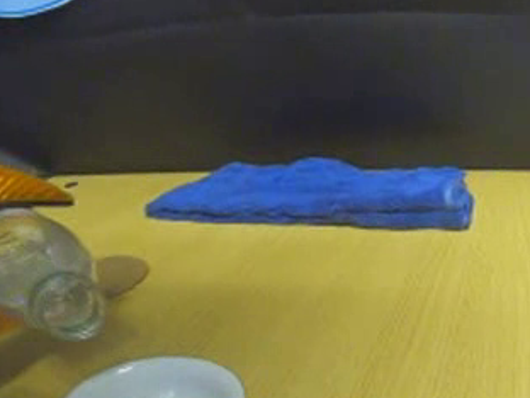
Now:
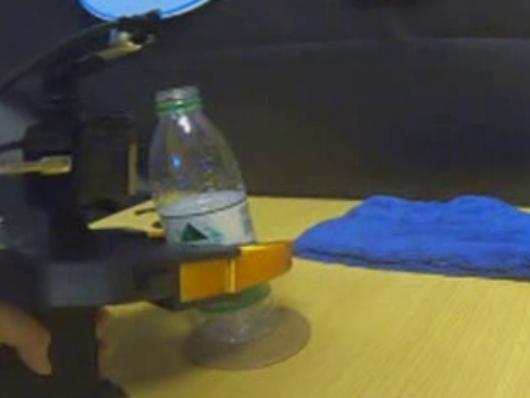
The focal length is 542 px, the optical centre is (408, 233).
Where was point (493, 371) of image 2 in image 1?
[298, 292]
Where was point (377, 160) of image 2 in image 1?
[229, 131]
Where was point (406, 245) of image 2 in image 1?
[245, 201]
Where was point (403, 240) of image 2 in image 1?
[243, 197]
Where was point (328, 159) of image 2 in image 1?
[186, 132]
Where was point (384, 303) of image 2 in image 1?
[219, 248]
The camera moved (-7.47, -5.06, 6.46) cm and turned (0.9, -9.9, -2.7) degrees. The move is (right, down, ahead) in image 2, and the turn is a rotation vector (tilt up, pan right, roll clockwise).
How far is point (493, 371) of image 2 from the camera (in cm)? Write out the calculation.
Same point in image 1: (298, 292)
Lens distortion: too large to triangulate
Depth by eye ≈ 35.9 cm
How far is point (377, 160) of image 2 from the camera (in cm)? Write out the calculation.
Same point in image 1: (229, 131)
Lens distortion: too large to triangulate
Depth by eye ≈ 66.2 cm
